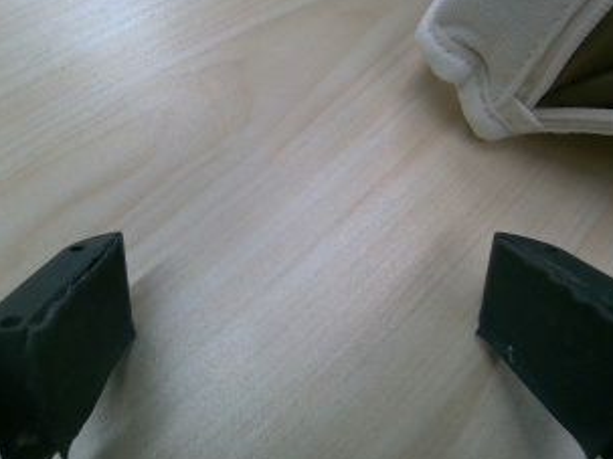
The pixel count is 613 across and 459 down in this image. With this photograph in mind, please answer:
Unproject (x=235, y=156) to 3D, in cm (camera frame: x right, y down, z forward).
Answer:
(-2.2, -2.2, 13.4)

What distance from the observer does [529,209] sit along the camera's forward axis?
13.6 cm

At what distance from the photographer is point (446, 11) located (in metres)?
0.127

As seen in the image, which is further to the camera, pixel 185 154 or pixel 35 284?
pixel 185 154

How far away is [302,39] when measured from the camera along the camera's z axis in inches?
6.33

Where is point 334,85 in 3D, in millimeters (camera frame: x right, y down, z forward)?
(9, -49, 152)

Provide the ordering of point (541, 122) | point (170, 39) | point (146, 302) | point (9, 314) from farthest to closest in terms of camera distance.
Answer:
point (170, 39) > point (541, 122) > point (146, 302) > point (9, 314)

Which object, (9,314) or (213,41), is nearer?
(9,314)

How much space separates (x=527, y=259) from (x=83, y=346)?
8.0 centimetres

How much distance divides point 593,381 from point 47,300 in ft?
0.274

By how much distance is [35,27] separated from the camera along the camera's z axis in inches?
5.95

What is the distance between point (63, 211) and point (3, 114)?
1.79 inches

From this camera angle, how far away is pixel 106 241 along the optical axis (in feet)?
0.277

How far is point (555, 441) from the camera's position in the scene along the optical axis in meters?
0.104

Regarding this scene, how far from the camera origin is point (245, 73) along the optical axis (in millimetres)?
150

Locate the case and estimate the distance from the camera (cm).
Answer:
(520, 67), 12.2 cm

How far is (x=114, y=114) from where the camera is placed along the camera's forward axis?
136 millimetres

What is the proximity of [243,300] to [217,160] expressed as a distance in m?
0.045
